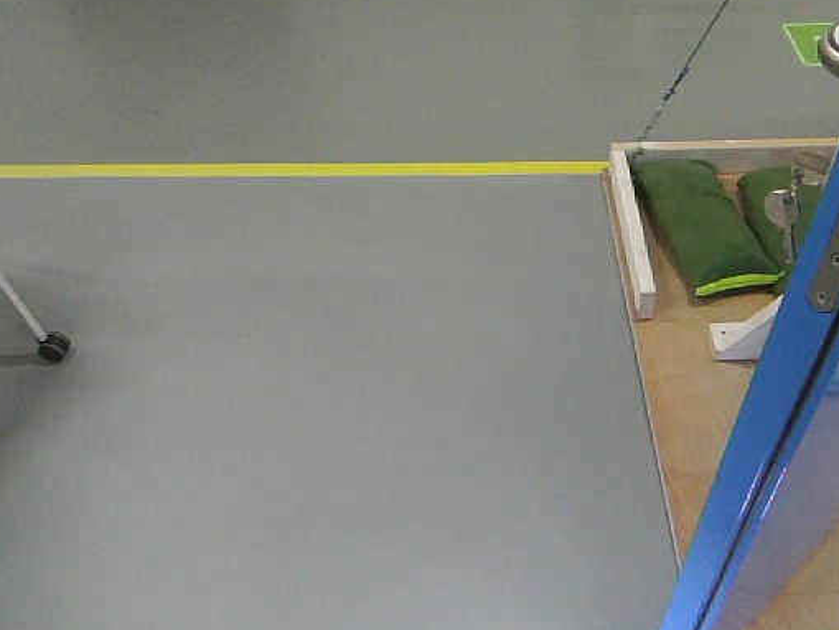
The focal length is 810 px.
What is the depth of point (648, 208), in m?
1.969
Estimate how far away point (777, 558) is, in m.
1.416
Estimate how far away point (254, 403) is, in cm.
164.9
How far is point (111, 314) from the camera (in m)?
1.838
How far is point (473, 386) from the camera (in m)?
1.666
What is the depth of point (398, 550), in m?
1.429
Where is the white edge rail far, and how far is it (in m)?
(749, 155), 2.063 m
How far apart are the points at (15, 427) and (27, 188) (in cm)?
88.9
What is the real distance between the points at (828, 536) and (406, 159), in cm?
139.7
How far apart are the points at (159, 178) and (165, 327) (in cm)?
62.2
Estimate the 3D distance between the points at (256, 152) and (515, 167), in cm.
71.0
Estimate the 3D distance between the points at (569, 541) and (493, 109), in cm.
140.7
